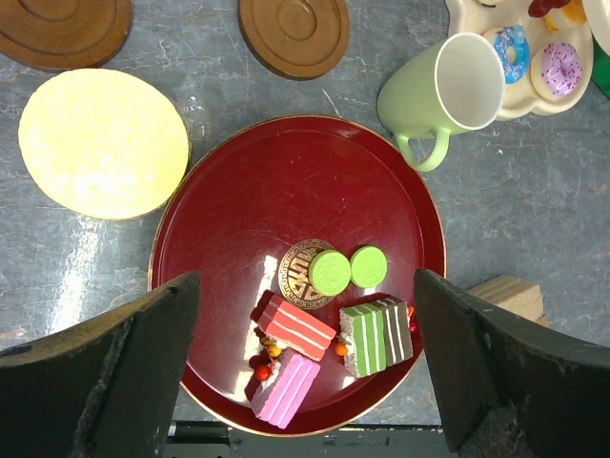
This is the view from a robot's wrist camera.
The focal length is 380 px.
After rotating the image 180 degrees, does the red slice at (298, 327) appear to the left of the yellow disc at (103, 143)?
yes
Tearing strips off a print of this image starting at its top, which of the green slice at (376, 336) or the green mug at (448, 91) is torn away first?
the green mug
If this photo were printed on thin paper and viewed through the back against a light, would the yellow disc at (103, 143) appear to the right or left of the green mug at (448, 91)?
right
If y grows downward from the top of the photo, does the yellow disc at (103, 143) have a smaller y than the pink slice at (286, 389)?
yes
Pushing the green mug at (448, 91) from its right side in the image, would it travel toward the middle or the edge of the photo?
the middle
